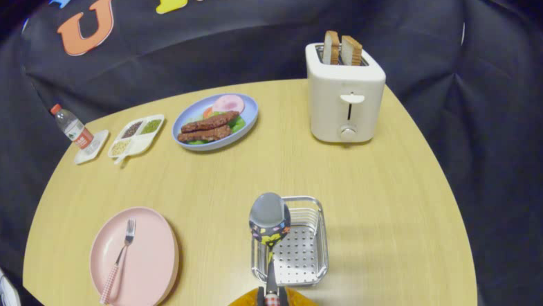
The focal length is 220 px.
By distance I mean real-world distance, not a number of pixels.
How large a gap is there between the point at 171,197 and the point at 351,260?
1.117 ft

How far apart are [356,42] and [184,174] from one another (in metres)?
0.45

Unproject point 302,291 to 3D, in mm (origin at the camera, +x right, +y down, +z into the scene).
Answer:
(40, 205, 237)

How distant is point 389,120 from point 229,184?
396 mm

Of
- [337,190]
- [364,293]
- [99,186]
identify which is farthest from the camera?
[99,186]

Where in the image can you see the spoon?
(270, 225)

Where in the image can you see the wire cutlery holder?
(297, 245)

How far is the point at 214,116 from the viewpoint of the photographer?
0.50m

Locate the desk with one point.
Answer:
(386, 232)

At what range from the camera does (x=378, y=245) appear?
27.0 cm

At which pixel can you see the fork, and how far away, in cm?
(120, 263), 28.6 cm

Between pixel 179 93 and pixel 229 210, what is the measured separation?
0.66m

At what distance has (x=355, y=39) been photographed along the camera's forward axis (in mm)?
619

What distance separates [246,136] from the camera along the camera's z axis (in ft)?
1.59

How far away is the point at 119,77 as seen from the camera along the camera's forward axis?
2.282ft

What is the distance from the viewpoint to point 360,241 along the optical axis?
11.03 inches

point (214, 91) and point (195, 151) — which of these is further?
point (214, 91)

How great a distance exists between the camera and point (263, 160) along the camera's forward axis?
42.5 cm

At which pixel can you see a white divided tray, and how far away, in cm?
[137, 136], 53.1 cm

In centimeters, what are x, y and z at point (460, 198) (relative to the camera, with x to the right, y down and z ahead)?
(79.2, 16.6, 66.6)

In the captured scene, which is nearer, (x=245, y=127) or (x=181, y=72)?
(x=245, y=127)

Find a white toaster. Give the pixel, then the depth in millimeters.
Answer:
(345,94), 327 millimeters

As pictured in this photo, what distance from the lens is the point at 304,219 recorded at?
0.943ft
